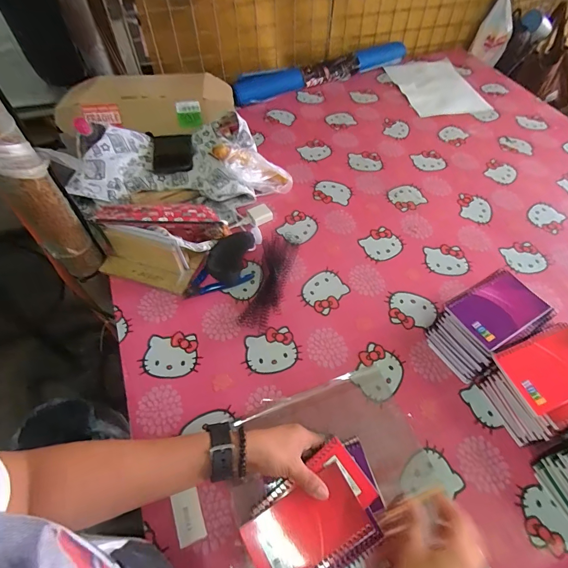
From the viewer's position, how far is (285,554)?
0.38 m

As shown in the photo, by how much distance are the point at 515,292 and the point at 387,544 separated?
0.38 meters

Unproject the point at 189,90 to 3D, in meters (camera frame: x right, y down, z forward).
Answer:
(-0.241, -0.496, 0.887)

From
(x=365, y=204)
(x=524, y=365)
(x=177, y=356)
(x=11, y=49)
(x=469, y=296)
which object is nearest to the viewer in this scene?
(x=524, y=365)

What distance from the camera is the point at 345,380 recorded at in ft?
1.66

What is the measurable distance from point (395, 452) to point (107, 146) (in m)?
0.74

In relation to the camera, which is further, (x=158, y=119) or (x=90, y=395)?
(x=90, y=395)

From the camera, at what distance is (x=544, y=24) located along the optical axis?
1.18 meters

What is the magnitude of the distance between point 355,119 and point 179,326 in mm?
717

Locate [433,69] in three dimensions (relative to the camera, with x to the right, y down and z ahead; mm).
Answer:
(471, -673, 1058)

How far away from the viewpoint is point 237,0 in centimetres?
87.1

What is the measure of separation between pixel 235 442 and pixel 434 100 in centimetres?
102.7

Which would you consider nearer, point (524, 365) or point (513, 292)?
point (524, 365)

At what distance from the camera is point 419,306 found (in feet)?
1.91

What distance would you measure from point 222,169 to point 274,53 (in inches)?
22.48

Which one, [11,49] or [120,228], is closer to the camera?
[120,228]

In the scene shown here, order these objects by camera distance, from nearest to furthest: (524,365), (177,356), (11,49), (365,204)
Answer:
(524,365)
(177,356)
(365,204)
(11,49)

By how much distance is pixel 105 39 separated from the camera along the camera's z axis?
849 millimetres

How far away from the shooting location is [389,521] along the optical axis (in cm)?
41.0

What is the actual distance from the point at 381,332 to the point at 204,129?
0.54 m

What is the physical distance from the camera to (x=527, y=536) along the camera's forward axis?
40.0 cm

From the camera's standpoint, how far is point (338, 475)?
0.41 meters

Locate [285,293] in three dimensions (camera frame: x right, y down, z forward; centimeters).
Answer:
(0.3, 1.6, 59.5)
